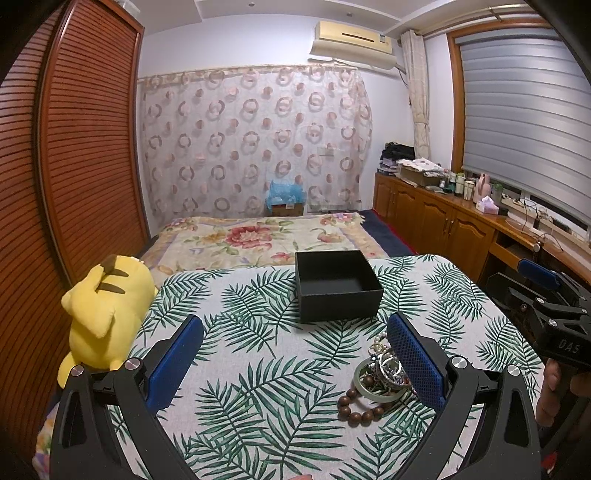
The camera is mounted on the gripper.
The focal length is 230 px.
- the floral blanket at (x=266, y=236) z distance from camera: 130.2 centimetres
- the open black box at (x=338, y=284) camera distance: 42.7 centimetres
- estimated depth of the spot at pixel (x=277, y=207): 203.9 centimetres
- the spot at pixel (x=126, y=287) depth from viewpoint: 53.1 centimetres
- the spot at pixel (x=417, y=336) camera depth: 8.3 centimetres
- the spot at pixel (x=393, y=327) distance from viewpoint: 10.4 centimetres
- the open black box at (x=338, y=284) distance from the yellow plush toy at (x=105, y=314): 55.6 centimetres
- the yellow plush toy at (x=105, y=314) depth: 39.6 centimetres
